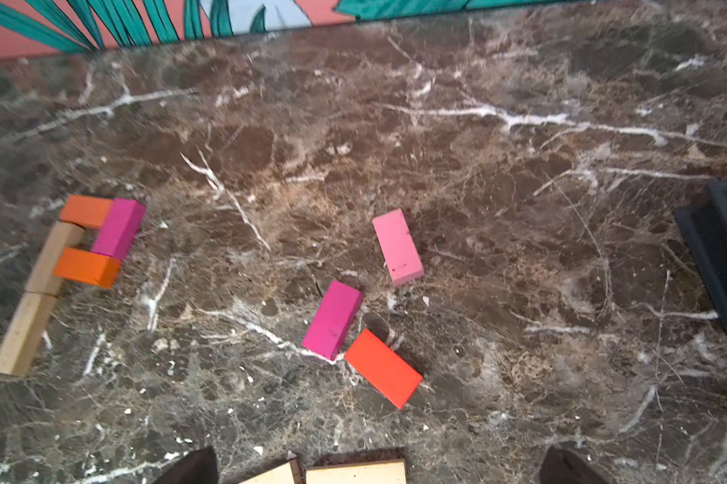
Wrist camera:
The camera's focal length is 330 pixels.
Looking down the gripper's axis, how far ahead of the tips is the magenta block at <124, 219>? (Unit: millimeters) ~275 mm.
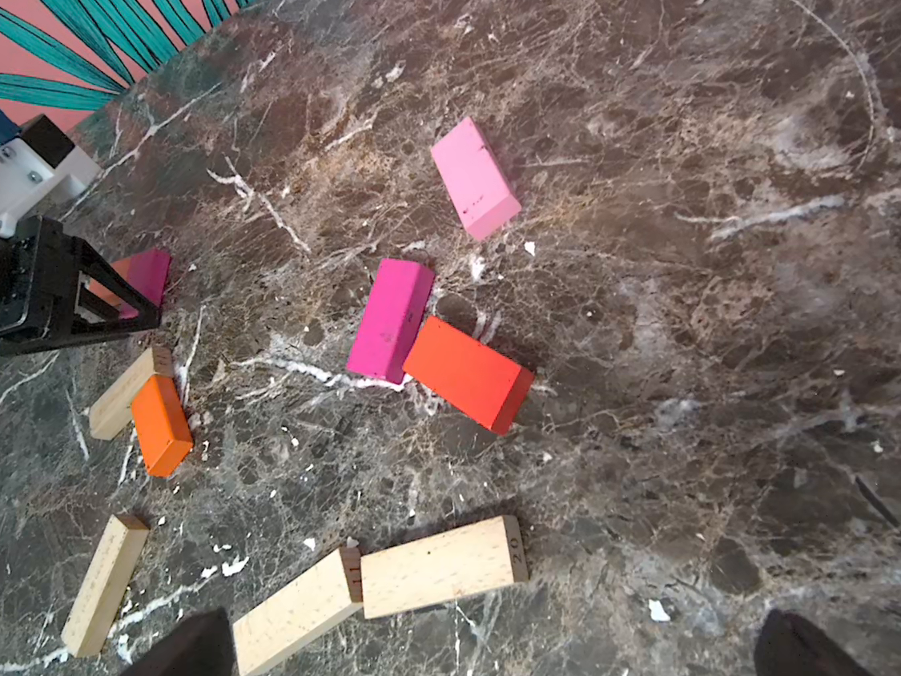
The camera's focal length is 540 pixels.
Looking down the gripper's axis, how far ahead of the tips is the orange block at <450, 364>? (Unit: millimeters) ~158 mm.
